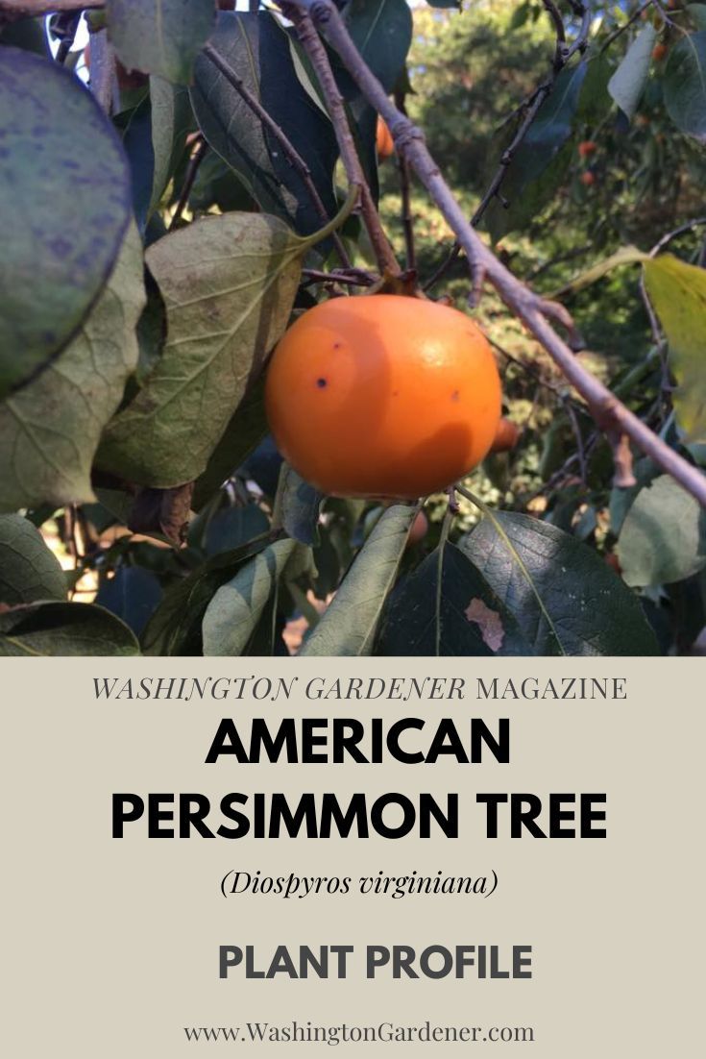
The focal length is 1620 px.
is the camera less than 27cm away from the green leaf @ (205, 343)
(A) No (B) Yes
(A) No

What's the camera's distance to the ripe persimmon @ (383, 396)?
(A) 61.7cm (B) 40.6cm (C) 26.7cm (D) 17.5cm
(B) 40.6cm

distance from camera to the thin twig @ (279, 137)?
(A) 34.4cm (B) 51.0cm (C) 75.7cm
(B) 51.0cm

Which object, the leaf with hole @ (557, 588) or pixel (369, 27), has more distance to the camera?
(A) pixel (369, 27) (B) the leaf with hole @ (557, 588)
(A) pixel (369, 27)

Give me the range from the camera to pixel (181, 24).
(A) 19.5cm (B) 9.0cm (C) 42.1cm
(C) 42.1cm

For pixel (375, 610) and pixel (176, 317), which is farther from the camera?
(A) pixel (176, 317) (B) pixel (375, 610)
(B) pixel (375, 610)

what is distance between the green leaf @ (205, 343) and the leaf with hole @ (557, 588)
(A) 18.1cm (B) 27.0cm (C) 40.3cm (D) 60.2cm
(A) 18.1cm

